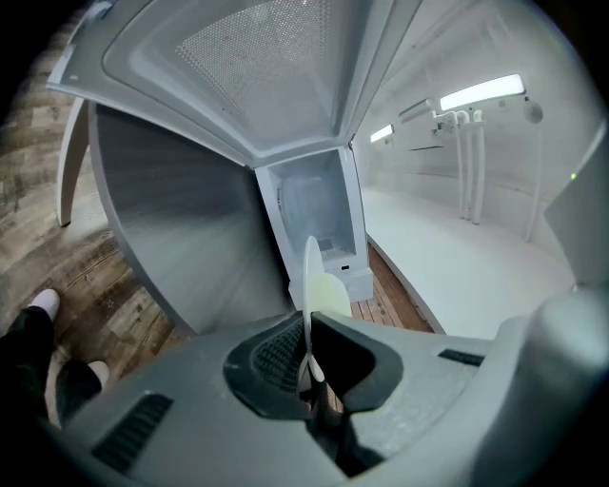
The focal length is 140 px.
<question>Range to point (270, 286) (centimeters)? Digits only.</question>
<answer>33.4</answer>
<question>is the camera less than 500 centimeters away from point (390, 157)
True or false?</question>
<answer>true</answer>
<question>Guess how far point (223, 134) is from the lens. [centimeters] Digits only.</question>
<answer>15.5</answer>
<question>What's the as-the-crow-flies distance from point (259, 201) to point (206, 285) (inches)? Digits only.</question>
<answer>10.7</answer>
